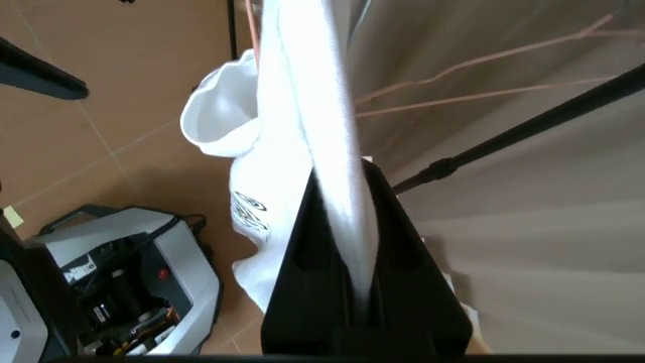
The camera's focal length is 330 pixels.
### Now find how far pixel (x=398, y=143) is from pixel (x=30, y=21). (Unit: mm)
1449mm.

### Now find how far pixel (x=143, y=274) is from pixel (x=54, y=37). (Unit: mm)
977mm.

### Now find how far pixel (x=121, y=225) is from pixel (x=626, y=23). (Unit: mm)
1269mm.

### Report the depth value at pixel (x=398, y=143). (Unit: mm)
1083mm.

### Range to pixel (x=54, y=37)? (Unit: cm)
123.0cm.

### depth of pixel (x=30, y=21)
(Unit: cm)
121.9cm.

